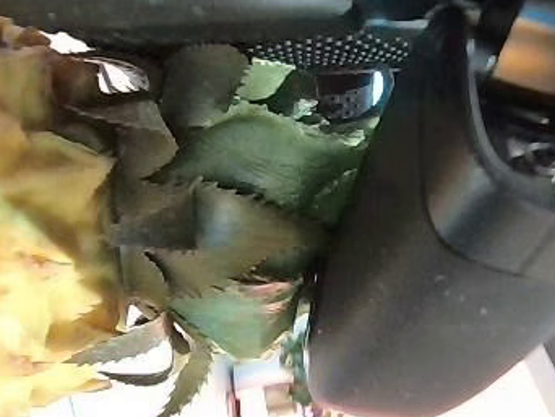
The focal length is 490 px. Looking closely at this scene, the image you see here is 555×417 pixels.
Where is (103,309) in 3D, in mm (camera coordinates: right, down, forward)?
(-33, 19, 95)

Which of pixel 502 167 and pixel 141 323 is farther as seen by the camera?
pixel 141 323

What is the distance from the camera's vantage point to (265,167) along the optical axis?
8.3cm

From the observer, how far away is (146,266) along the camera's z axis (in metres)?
0.09

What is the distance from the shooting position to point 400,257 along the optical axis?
66 mm

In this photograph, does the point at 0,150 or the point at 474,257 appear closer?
the point at 474,257

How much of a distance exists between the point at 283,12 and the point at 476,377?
62 millimetres

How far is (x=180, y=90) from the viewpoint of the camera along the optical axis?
0.08 metres

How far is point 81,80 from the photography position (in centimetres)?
9.4

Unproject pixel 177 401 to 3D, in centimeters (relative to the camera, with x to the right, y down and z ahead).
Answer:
(-2.1, 4.1, 10.6)

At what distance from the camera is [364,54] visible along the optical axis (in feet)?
0.25

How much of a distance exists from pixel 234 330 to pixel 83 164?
1.55 inches

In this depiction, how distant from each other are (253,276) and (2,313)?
45mm

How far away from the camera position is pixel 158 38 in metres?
0.07

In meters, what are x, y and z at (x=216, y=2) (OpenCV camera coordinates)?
(-0.007, -0.024, 0.059)

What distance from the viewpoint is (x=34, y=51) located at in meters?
0.09

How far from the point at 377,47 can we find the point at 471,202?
31 millimetres

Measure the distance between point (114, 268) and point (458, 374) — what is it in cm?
6.3

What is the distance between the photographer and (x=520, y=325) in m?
0.07
